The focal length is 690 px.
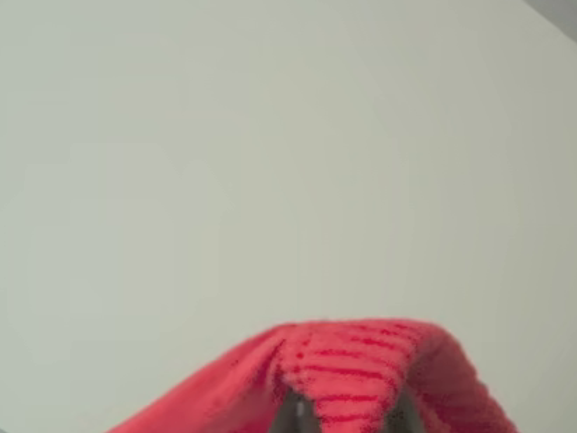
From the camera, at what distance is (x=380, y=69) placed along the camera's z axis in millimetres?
610

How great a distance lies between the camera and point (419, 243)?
2.247 ft

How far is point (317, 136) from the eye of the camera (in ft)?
2.179

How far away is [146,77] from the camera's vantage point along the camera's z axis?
0.688 meters

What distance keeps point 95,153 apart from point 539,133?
441mm

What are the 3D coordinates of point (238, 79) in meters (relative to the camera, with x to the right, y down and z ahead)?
(-0.044, -0.121, 0.660)

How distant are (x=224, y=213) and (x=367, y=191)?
160mm

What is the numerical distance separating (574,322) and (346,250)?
0.243 meters

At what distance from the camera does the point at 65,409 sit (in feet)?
3.250

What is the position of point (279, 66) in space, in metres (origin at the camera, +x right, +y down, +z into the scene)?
(-0.007, -0.128, 0.641)

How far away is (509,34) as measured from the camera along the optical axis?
0.558 meters

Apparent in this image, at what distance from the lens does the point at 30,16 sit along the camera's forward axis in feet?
2.272

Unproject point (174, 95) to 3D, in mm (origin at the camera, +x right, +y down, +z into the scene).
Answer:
(-106, -110, 692)

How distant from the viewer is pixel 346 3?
0.591m

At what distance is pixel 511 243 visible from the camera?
650 millimetres

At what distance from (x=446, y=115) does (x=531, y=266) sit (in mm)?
172

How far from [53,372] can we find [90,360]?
0.073 m

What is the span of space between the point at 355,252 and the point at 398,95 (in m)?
0.174
